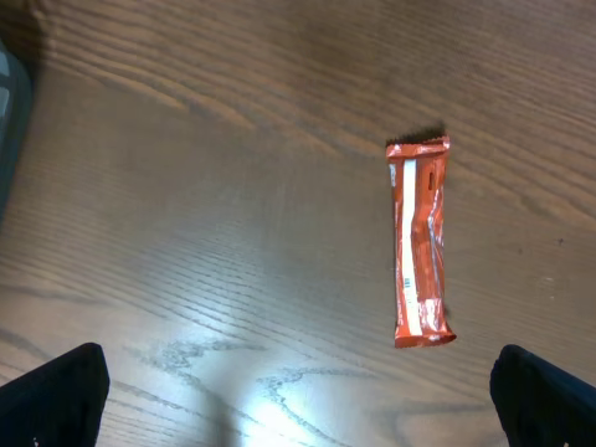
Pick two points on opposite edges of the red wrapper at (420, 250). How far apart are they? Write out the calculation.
Real span ≈ 17.8 cm
Edges: (417, 144), (424, 345)
Span in pixels = √((424 - 417)² + (345 - 144)²) = 201 px
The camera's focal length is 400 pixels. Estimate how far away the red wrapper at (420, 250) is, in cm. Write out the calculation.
Distance from the camera = focal length · real span / span in pixels = 400 · 17.8 / 201 = 35.4 cm
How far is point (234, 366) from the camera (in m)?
0.36
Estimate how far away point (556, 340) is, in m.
0.37
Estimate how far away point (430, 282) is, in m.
0.35
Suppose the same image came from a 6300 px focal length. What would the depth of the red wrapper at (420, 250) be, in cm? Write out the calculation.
Distance from the camera = focal length · real span / span in pixels = 6300 · 17.8 / 201 = 557.9 cm
